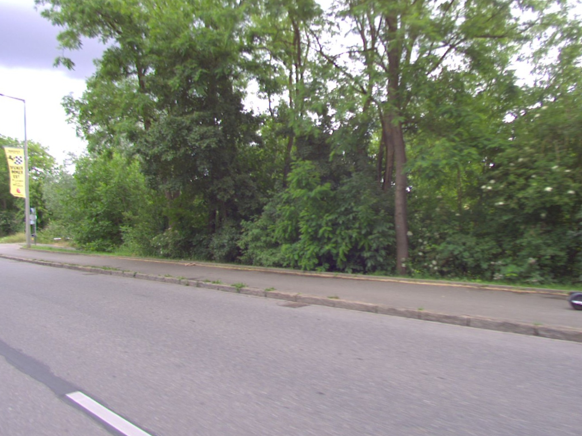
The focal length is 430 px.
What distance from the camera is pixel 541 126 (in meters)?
10.0

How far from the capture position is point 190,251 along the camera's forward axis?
19.4 meters

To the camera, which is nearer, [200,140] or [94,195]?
[200,140]

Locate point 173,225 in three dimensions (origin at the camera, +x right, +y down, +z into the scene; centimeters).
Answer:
(-506, 29, 1853)

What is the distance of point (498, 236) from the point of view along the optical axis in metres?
10.1

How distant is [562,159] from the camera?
936cm

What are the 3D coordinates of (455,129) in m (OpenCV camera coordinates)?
(3.82, -1.99, 9.83)

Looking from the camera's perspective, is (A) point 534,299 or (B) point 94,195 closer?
(A) point 534,299

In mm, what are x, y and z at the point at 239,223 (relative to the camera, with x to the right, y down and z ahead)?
(-1945, 205, 16163)

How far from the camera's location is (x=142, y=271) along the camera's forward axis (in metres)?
15.0

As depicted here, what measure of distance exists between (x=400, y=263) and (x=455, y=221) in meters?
1.79

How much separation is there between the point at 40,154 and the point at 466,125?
2972 inches

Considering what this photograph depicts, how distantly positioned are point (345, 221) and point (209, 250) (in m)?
7.79

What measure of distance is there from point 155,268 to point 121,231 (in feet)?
36.0

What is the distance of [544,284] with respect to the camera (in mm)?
8791

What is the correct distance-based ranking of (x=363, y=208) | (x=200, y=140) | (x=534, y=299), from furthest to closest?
(x=200, y=140) → (x=363, y=208) → (x=534, y=299)

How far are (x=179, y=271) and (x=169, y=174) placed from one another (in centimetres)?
515

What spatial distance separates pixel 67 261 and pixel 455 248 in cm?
1813

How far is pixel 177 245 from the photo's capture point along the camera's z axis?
19.3 meters

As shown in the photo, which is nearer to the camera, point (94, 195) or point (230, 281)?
point (230, 281)

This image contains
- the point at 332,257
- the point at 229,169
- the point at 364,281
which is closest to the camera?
the point at 364,281

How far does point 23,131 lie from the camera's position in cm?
3312

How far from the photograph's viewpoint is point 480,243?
395 inches
